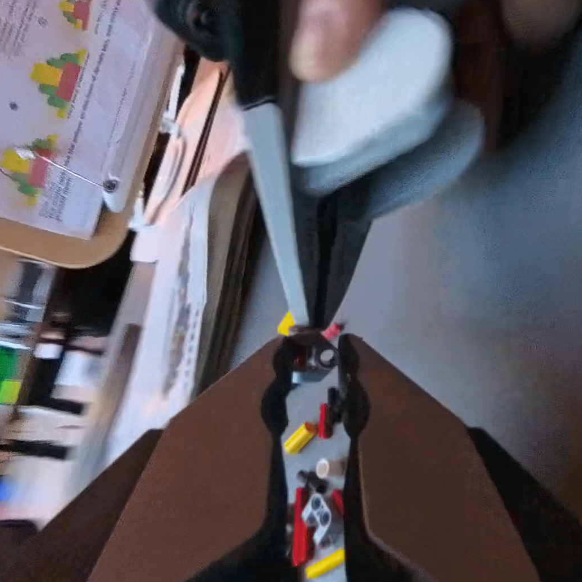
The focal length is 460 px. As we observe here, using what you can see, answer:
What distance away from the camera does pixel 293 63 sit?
0.144 metres

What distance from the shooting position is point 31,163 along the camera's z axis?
46.6 cm

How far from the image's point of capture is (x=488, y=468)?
7.8cm

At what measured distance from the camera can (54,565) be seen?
0.207 ft

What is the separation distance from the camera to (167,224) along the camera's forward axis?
0.468 meters

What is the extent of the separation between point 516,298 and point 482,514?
87mm

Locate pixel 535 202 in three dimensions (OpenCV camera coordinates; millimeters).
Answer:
(77, -26, 146)

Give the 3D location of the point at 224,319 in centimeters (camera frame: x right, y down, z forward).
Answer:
(-4.1, 2.3, 29.9)

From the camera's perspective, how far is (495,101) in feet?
0.521

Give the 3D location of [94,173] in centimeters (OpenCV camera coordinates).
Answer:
(-17.7, -9.8, 46.2)

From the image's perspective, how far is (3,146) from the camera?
0.468m

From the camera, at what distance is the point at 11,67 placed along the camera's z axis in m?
0.488

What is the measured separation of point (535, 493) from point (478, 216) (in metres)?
0.113

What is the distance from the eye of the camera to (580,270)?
125 mm
